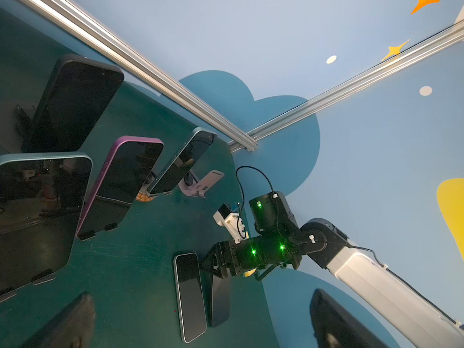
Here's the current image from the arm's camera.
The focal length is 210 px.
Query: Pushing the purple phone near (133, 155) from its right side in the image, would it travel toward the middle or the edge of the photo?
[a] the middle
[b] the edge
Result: b
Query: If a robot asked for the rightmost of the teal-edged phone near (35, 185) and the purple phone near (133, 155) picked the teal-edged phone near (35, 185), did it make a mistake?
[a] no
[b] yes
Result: b
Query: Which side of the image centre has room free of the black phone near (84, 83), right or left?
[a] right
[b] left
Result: a
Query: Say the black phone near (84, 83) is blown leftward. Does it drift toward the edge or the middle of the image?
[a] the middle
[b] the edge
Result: b
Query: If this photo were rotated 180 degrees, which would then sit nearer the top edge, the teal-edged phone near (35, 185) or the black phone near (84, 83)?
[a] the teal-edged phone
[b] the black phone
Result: a
